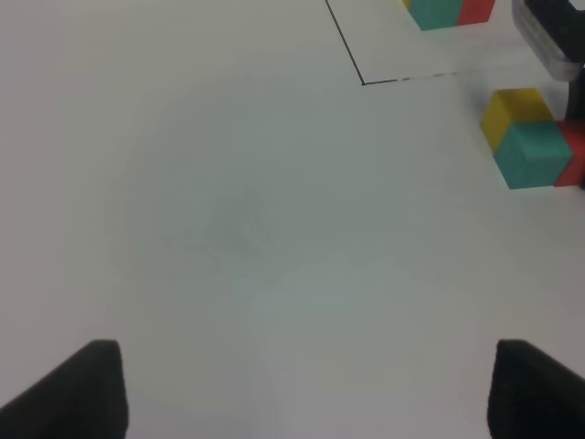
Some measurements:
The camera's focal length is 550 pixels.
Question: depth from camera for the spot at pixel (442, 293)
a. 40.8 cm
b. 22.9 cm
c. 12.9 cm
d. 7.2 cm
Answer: a. 40.8 cm

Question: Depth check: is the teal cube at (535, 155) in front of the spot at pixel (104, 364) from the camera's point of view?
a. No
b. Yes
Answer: a. No

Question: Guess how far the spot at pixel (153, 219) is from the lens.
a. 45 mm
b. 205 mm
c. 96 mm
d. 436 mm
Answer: d. 436 mm

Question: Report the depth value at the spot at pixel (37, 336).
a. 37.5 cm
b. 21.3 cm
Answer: a. 37.5 cm

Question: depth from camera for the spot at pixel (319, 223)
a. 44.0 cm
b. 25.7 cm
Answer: a. 44.0 cm

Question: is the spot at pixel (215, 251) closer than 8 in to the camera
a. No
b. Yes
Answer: a. No

